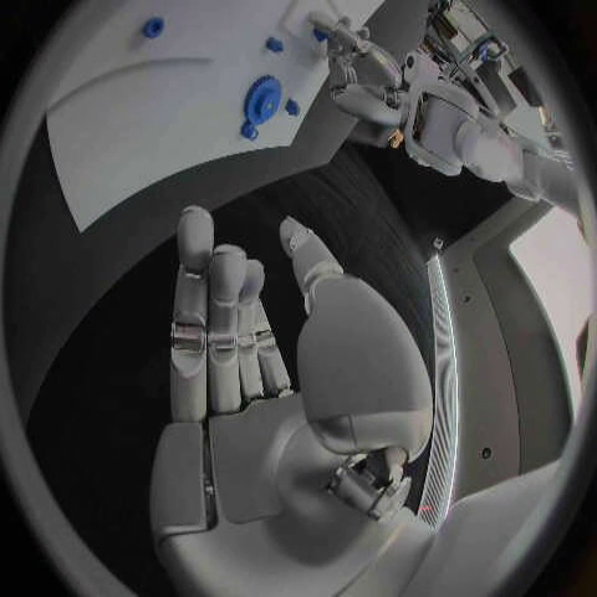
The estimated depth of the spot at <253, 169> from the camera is 30.4 cm.
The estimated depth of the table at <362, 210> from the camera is 155.2 cm.
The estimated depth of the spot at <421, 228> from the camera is 220.8 cm.
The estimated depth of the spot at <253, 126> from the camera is 18.3 cm.
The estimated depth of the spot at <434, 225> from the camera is 206.1 cm.
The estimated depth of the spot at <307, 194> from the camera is 122.2 cm.
